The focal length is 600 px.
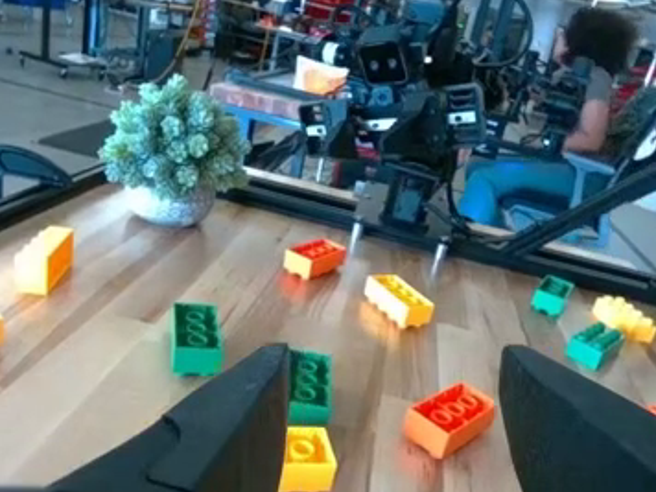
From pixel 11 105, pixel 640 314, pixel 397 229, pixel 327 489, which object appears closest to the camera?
pixel 327 489

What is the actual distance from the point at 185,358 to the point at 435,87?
1.172ft

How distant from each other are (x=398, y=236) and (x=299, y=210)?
133mm

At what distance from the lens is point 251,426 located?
0.077 m

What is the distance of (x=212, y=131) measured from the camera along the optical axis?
60.7 centimetres

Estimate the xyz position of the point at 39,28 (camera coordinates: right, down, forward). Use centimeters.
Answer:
(-272.4, -205.3, 580.4)

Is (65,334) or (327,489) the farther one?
(65,334)

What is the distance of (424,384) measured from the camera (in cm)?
45.9

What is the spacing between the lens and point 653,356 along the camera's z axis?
0.592 meters

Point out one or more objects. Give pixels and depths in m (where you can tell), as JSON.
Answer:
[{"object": "orange-red block", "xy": [314, 260], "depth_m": 0.595}, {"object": "person", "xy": [596, 70]}]

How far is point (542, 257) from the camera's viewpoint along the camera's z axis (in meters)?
0.778

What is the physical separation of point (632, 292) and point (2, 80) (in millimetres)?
5832

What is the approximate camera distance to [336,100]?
1.926 ft

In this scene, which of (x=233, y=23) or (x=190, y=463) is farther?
(x=233, y=23)

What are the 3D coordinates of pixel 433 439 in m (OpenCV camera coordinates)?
(0.068, 0.123, 0.373)

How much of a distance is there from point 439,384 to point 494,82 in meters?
0.296

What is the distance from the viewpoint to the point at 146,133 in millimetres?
584

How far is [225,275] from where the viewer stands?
572mm
